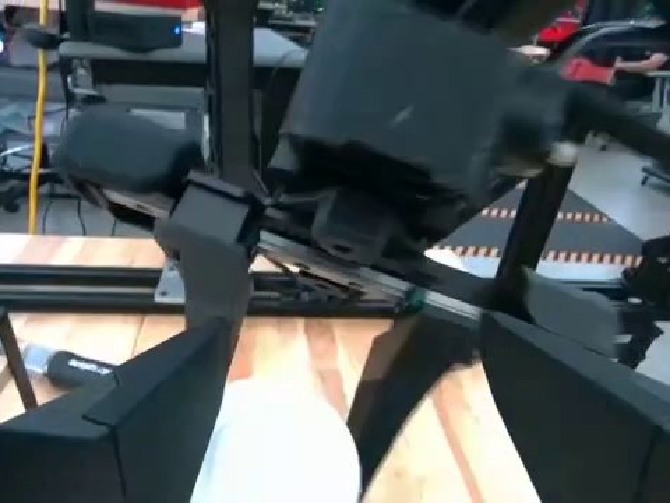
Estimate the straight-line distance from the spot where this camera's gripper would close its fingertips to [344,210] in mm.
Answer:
39

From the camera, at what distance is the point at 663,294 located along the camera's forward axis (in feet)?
2.135

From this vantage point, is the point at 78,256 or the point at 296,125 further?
the point at 78,256

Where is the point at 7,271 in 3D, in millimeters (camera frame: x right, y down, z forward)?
(-422, 26, 562)

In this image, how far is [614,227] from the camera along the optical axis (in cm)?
299.5

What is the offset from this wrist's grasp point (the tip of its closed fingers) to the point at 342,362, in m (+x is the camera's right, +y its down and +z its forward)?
(0.002, 0.106, 0.404)

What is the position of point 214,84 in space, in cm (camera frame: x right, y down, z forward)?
(-11.9, -16.4, 44.2)

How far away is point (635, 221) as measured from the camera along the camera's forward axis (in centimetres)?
300.1

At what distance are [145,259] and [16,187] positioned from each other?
2.159m

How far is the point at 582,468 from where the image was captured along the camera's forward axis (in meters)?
0.072

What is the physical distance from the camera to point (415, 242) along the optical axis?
15.0cm

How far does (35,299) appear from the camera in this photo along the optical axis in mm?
531

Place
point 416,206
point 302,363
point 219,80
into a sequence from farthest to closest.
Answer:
point 302,363, point 219,80, point 416,206

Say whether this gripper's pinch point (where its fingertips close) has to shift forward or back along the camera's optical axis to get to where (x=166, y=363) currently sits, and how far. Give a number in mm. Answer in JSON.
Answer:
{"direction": "back", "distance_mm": 35}

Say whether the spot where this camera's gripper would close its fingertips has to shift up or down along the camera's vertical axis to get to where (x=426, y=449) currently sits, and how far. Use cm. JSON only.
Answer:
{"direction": "down", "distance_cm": 16.6}

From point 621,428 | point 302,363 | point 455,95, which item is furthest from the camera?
point 302,363

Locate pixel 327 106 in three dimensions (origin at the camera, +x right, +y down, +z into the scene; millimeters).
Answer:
(-2, -32, 99)

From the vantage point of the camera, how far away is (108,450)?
0.179 ft

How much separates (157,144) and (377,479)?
35.4cm

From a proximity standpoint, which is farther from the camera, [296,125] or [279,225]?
[279,225]

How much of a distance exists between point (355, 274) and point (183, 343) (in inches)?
3.17

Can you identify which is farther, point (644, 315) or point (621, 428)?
point (644, 315)

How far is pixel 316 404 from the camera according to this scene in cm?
11.6

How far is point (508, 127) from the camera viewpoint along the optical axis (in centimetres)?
10.0

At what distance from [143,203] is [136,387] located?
9.1cm

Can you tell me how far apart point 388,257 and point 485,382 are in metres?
0.423

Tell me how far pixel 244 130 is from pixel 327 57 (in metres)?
0.380
